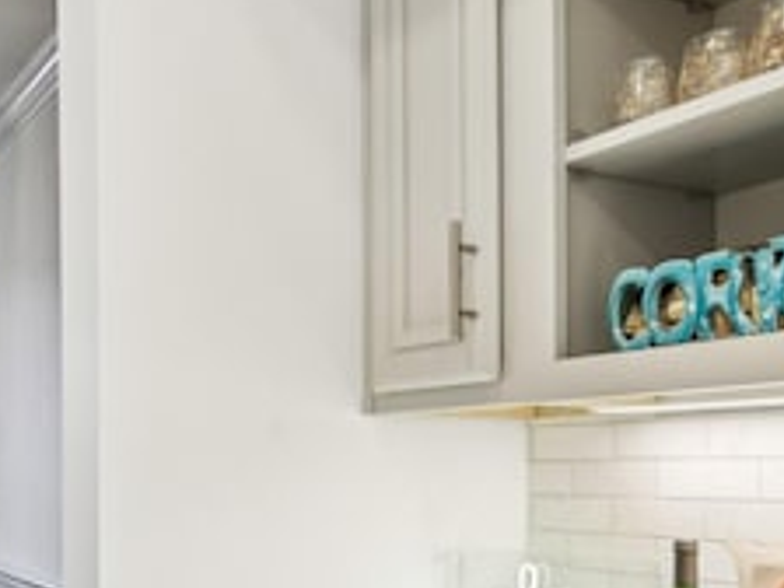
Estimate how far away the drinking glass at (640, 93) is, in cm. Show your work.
Edges: (643, 55), (643, 117)
Physical size ≈ 7.7 cm
Size in pixels = 117 - 55 = 62 px
Focal length ≈ 1090 px
Depth = focal length × physical size / size in pixels = 1090 × 7.7 / 62 = 135.4 cm
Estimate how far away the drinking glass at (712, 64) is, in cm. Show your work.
Edges: (739, 28), (680, 100)
Physical size ≈ 11.0 cm
Size in pixels = √((739 - 680)² + (100 - 28)²) = 93 px
Depth = focal length × physical size / size in pixels = 1090 × 11.0 / 93 = 128.9 cm
